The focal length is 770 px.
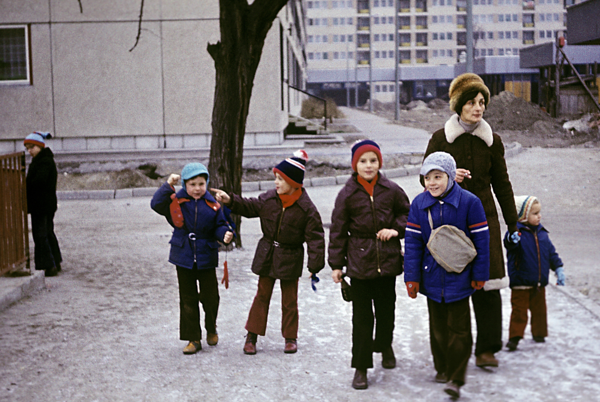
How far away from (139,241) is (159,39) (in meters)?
9.37

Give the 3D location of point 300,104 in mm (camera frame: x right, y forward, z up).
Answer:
(50, 42305, 5329)

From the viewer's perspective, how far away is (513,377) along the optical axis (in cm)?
503

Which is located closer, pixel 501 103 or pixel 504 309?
pixel 504 309

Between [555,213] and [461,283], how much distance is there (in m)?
8.57

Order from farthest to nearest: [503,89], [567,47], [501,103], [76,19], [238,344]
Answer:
1. [503,89]
2. [567,47]
3. [501,103]
4. [76,19]
5. [238,344]

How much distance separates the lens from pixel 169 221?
18.9 feet

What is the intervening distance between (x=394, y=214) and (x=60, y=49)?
15908mm

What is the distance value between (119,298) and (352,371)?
3158mm

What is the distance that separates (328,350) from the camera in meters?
5.76

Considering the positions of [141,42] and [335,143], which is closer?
[141,42]

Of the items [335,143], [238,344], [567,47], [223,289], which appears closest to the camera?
[238,344]

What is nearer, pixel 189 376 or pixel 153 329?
pixel 189 376

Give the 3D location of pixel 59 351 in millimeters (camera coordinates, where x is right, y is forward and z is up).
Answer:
(-1815, 5810, -1133)

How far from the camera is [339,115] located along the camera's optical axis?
47787 mm

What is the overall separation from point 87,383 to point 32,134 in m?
4.20

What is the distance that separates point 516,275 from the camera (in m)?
5.63

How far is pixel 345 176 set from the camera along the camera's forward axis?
17.7 m

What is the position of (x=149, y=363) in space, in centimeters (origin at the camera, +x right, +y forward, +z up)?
(-108, 551, -116)

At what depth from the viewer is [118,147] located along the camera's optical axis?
19371mm

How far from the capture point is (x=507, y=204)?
17.1 ft

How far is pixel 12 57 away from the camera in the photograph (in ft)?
63.2

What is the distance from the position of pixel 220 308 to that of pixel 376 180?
268 centimetres
